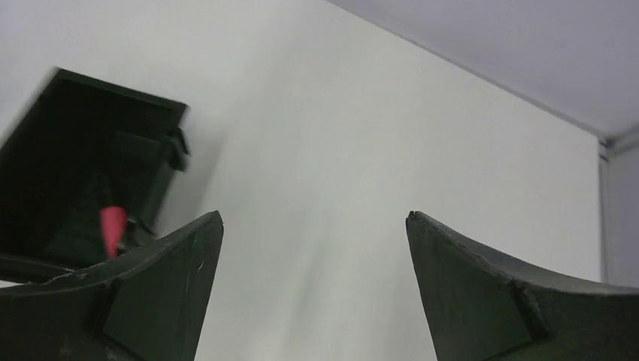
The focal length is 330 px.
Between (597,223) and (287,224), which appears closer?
(287,224)

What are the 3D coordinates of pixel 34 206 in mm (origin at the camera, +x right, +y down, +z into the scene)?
(-256, 23, 289)

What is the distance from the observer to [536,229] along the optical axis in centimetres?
43.5

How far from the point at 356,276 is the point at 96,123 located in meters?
0.319

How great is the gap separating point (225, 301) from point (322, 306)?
9.7 cm

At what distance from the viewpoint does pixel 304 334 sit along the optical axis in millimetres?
319

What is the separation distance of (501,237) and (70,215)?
487mm

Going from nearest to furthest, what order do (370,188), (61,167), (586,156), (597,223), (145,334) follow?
(145,334) → (61,167) → (370,188) → (597,223) → (586,156)

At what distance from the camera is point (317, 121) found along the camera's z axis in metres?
0.421

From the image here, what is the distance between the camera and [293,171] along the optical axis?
38.6 centimetres

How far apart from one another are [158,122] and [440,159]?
0.347 meters

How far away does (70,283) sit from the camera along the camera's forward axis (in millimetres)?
70

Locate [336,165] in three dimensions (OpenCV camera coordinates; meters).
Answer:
(0.021, -0.019, 0.402)

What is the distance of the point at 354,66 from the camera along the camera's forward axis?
1.545 feet

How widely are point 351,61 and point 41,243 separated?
1.375ft

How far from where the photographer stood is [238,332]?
0.307 metres

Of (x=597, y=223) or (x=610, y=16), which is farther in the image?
(x=597, y=223)

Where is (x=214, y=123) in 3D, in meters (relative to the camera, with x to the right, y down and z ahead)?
(-0.125, -0.068, 0.387)

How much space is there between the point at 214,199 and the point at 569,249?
1.515ft

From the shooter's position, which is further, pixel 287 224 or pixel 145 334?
pixel 287 224

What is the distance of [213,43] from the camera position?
43.0 cm

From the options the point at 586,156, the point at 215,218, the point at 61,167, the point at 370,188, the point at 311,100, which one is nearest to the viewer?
the point at 215,218

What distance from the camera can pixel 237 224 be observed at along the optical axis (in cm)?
34.7
